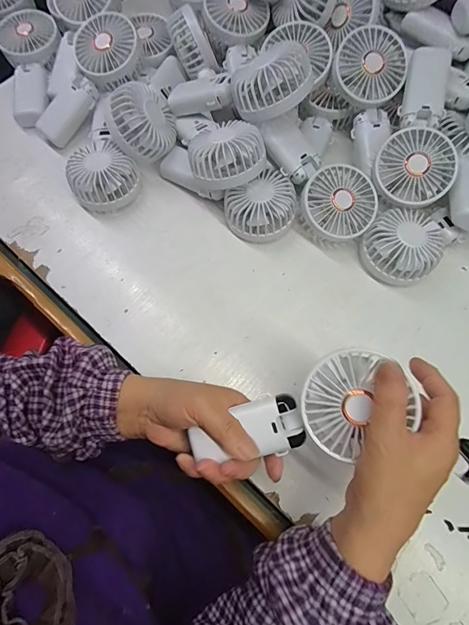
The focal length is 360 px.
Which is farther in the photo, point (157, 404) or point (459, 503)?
point (459, 503)

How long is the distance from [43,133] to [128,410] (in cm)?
42.0

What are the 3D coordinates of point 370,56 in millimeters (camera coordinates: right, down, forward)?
(162, -303, 432)

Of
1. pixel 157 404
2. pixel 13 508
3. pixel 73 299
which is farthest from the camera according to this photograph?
pixel 73 299

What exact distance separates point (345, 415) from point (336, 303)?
181mm

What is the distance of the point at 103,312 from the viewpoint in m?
0.43

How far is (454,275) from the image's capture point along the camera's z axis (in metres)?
0.44

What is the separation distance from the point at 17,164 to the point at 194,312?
33.6 cm

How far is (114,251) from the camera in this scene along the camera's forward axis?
0.46 metres

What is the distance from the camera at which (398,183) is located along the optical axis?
1.363 feet

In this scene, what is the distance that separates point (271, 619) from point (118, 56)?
25.05 inches

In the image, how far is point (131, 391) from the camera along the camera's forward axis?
0.33m

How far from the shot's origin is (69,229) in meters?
0.47

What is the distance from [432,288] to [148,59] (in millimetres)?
495

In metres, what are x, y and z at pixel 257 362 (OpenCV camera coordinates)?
(0.025, 0.056, 0.404)

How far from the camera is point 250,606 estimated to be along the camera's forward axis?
0.921 feet

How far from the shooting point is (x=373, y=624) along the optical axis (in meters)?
0.24

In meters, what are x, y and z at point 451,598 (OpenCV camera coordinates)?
(0.198, 0.261, 0.332)

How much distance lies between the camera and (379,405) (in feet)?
0.82

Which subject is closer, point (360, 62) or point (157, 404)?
point (157, 404)

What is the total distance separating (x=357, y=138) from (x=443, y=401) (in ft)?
1.11

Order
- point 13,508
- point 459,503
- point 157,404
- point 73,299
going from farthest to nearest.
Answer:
point 73,299 > point 459,503 > point 157,404 > point 13,508
